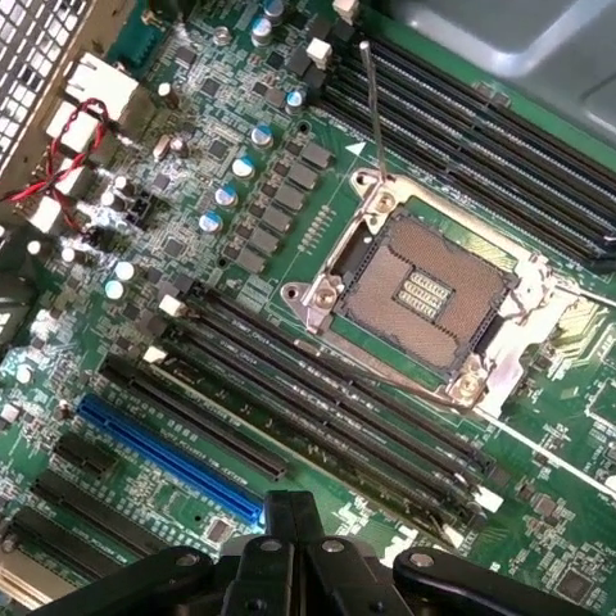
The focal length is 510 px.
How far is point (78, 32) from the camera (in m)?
0.182
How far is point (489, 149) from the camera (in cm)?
20.7
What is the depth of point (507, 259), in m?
0.210
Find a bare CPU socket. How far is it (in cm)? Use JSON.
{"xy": [426, 289], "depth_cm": 21.3}
